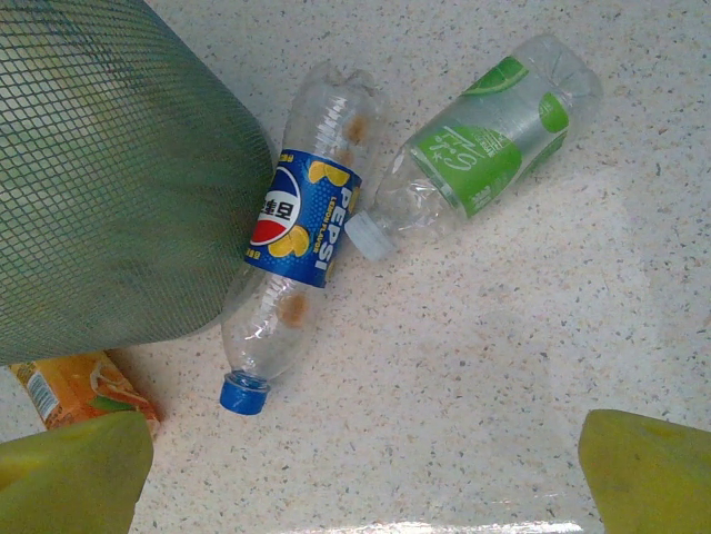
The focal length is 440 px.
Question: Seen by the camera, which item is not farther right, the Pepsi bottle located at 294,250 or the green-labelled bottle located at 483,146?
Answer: the Pepsi bottle

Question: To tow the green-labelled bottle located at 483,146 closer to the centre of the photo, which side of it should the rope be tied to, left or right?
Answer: left

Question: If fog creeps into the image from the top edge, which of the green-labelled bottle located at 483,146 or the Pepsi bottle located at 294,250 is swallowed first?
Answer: the green-labelled bottle

